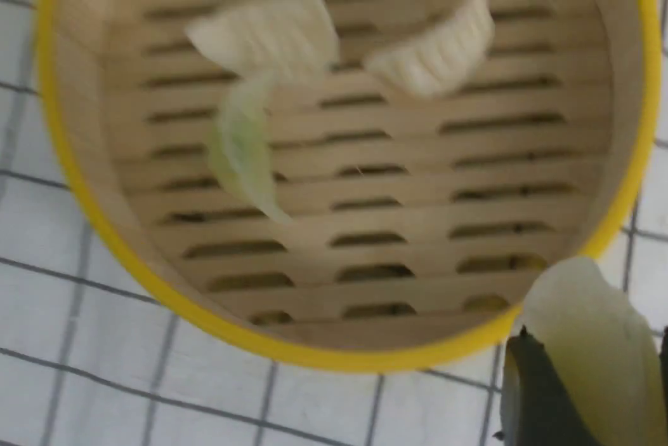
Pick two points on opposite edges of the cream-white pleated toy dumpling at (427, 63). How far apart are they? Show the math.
Physical span ≈ 4.5 cm
Edges: (391, 84), (494, 25)
Apparent span = sqrt((494 - 391)^2 + (84 - 25)^2) = 119 px
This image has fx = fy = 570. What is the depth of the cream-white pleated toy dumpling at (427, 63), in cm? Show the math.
Distance from the camera = focal length * physical span / apparent span = 570 * 4.5 / 119 = 21.6 cm
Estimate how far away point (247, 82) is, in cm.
23.0
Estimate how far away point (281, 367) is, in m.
0.252
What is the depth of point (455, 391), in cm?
24.8
